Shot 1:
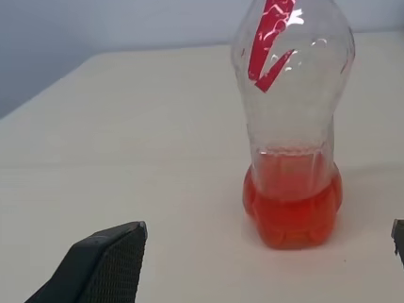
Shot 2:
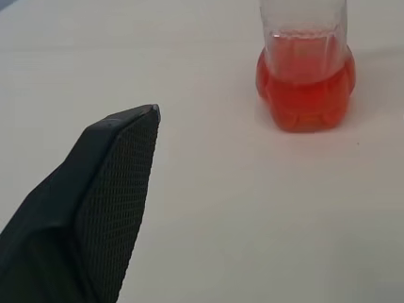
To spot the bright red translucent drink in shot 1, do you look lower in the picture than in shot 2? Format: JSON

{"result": "yes"}

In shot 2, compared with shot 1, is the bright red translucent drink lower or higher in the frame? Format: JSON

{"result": "higher"}

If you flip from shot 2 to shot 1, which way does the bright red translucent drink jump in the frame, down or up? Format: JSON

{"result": "down"}

